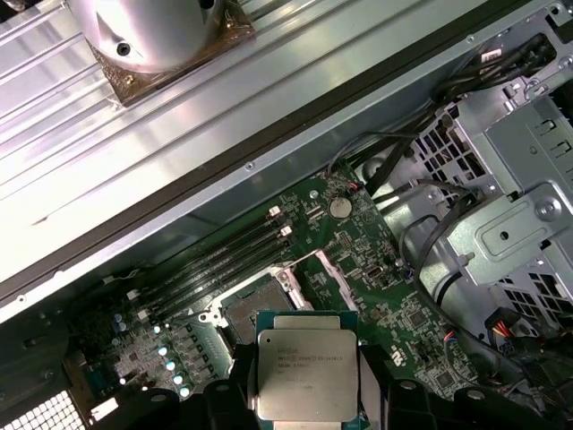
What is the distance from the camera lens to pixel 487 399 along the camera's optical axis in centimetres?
9.9

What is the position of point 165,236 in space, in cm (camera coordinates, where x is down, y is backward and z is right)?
(1.3, -26.4, -9.1)

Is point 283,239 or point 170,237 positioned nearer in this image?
point 170,237

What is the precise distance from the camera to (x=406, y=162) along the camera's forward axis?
0.35 m

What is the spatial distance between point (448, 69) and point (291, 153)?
148mm

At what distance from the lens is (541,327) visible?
11.40 inches

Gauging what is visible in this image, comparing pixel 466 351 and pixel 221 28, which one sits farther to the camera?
pixel 221 28

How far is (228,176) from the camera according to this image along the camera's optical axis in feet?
0.61

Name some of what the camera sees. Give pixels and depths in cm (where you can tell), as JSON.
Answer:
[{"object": "cpu", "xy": [307, 374], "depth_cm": 14.7}, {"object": "thin wire locking lever", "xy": [303, 257]}]

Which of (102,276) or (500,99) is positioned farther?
(102,276)

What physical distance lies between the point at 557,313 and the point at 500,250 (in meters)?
0.08

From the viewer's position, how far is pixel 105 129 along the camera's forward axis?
0.37m

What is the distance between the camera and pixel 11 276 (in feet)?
0.60

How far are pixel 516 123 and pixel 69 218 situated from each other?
0.41 m

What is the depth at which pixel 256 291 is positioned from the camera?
1.065 ft

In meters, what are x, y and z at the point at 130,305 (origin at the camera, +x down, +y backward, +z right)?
(0.079, -0.328, -0.146)

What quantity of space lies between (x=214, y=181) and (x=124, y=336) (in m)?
0.22

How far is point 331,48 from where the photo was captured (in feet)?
1.21
